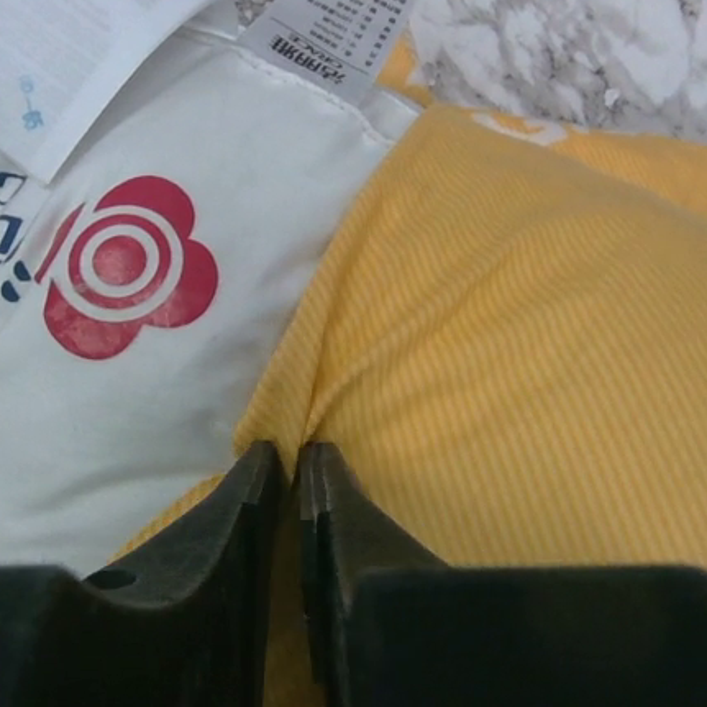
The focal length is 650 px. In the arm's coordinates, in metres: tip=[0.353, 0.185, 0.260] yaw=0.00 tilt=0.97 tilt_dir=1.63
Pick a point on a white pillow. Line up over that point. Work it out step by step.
White pillow: pixel (107, 294)
Spot straight below the gripper: (290, 451)
Gap right in the picture ≈ -0.047 m
Gap up in the picture ≈ 0.039 m
Picture right, in the arm's axes = (cos(yaw), sin(yaw)) = (cos(0.00), sin(0.00)) = (1.000, 0.000)
Picture up, in the arm's axes = (-sin(yaw), cos(yaw)) = (0.000, 1.000)
Move = gap right × picture right + gap up × picture up = -0.047 × (1.000, 0.000) + 0.039 × (0.000, 1.000) = (-0.047, 0.039) m
Target = tip + move = (0.353, 0.185) + (-0.047, 0.039) = (0.306, 0.224) m
Length of the move = √((-0.047)² + 0.039²) = 0.061 m
Lined up before the move (within 0.02 m)? 0.061 ≥ 0.02, so no
